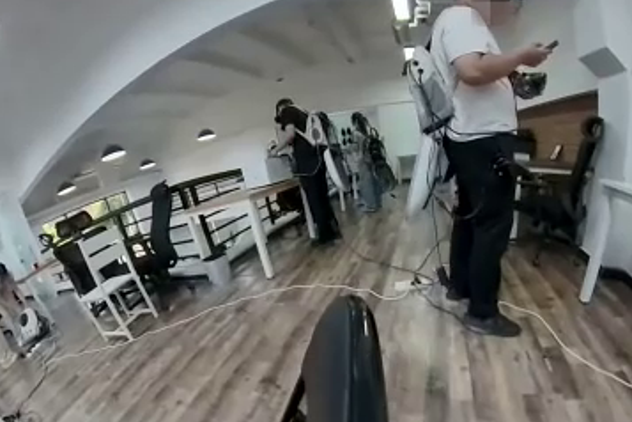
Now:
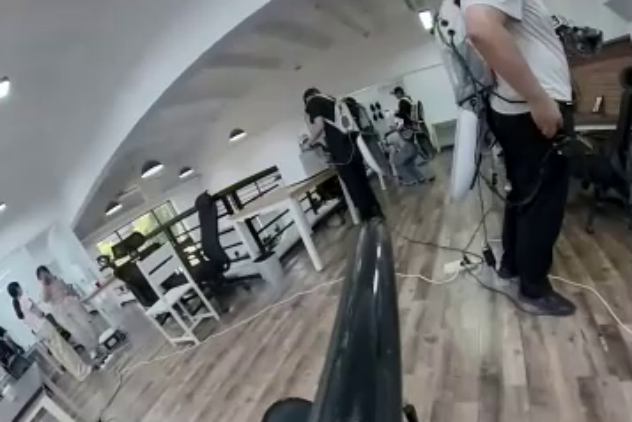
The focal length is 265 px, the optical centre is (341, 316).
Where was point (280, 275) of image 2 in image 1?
[228, 279]
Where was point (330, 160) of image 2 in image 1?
[295, 170]
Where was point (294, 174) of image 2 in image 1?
[257, 179]
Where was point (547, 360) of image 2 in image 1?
[493, 377]
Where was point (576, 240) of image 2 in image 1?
[522, 270]
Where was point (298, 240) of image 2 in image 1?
[251, 246]
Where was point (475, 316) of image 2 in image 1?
[423, 333]
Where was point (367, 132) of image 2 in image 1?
[335, 148]
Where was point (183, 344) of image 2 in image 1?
[115, 339]
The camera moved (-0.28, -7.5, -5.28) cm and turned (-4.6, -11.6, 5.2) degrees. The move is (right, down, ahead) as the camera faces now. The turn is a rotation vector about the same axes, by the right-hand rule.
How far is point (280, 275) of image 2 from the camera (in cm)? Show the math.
Match in image 1: (228, 279)
Lens distortion: small
With the camera's turn undone = (228, 279) rotated by (4.6, 11.6, -5.2) degrees = (282, 268)
Disparity in y = 268 - 275 = -7 px, too small to triangulate
Estimated depth: about 279.3 cm
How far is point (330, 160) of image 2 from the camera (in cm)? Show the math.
Match in image 1: (295, 170)
Lens distortion: too large to triangulate
Estimated depth: about 253.6 cm
